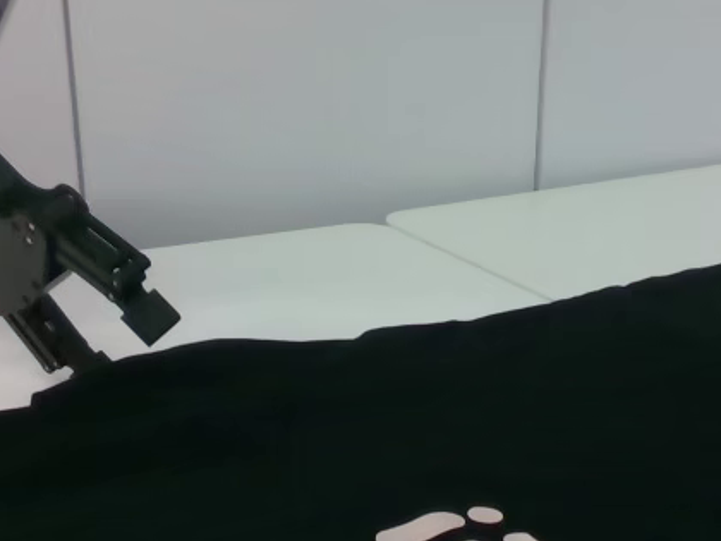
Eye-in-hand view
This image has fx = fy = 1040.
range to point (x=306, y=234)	802 millimeters
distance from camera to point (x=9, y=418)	483 millimeters
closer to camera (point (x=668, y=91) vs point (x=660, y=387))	point (x=660, y=387)
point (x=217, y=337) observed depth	594 millimeters
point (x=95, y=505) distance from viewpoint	413 millimeters
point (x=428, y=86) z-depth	881 millimeters
